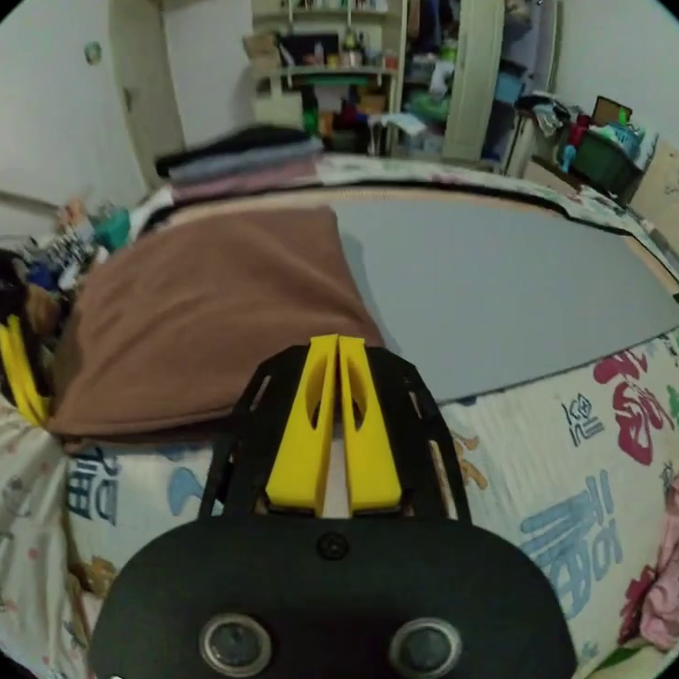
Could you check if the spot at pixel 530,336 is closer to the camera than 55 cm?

Yep

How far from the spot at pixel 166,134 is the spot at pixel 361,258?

Approx. 397.8 cm

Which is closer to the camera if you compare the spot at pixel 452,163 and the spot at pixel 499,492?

The spot at pixel 499,492

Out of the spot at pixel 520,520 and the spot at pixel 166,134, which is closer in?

The spot at pixel 520,520

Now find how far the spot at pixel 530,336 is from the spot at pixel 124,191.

Approx. 339.7 cm

